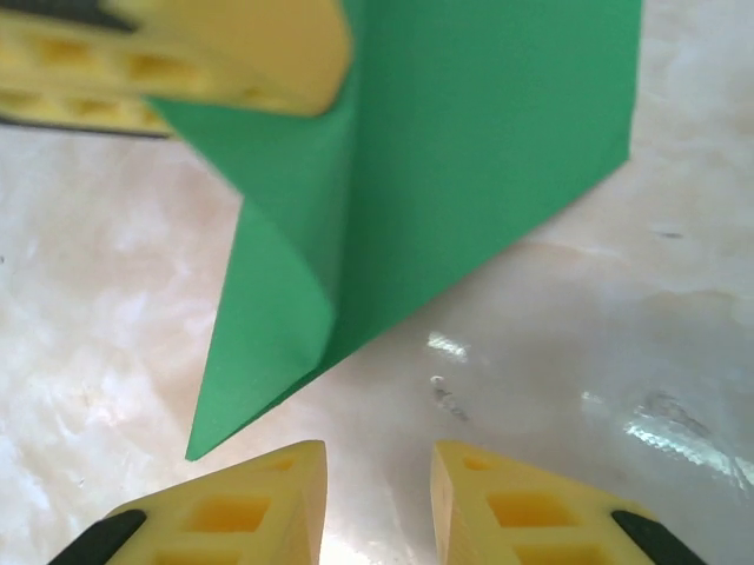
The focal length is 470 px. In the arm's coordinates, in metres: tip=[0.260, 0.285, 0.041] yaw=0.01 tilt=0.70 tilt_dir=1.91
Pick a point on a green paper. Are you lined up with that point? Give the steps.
Green paper: at (480, 112)
Going straight down, the gripper lands at: (412, 442)
Offset right in the image ≈ 0.023 m
Offset up in the image ≈ 0.090 m
Image right, in the arm's axes = (cos(yaw), sin(yaw)) = (cos(0.01), sin(0.01)) = (1.000, 0.010)
Image up, in the arm's axes = (-sin(yaw), cos(yaw)) = (-0.010, 1.000)
Move = offset right * image right + offset up * image up = 0.023 * (1.000, 0.010) + 0.090 * (-0.010, 1.000) = (0.022, 0.090) m
Goal = tip + move = (0.260, 0.285) + (0.022, 0.090) = (0.282, 0.375) m
Length of the move = sqrt(0.022^2 + 0.090^2) = 0.093 m
Lined up (within 0.02 m)? 0.093 >= 0.02, so no
